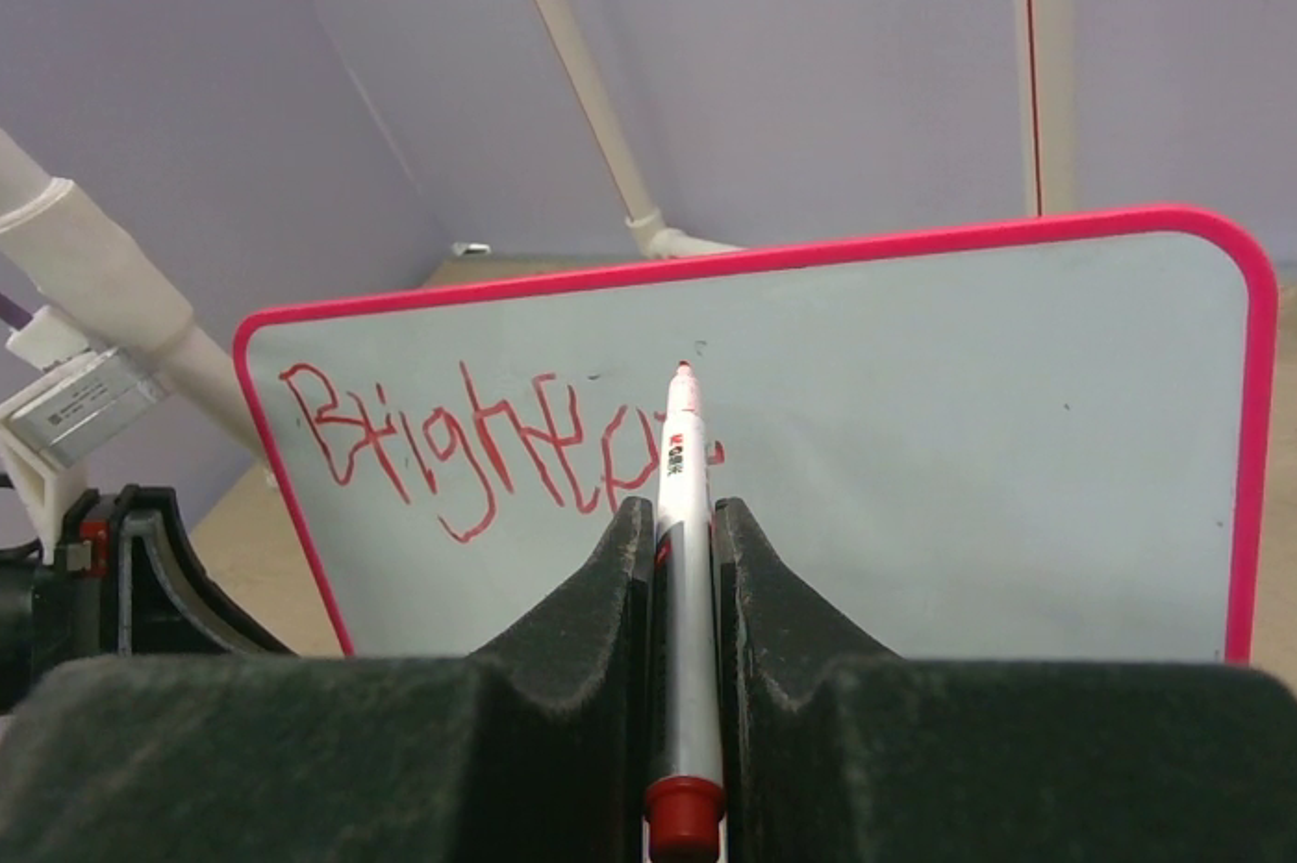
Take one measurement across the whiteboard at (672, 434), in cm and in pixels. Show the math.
True size ≈ 34.5 cm
Endpoints: (262, 434), (1266, 434)
Apparent size = 1266 - 262 = 1004 px
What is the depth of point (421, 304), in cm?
27.6
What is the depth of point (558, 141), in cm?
75.9
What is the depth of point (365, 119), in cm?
82.6
